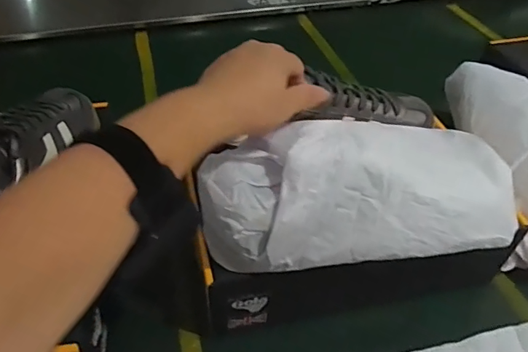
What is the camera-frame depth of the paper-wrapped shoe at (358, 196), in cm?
38.6
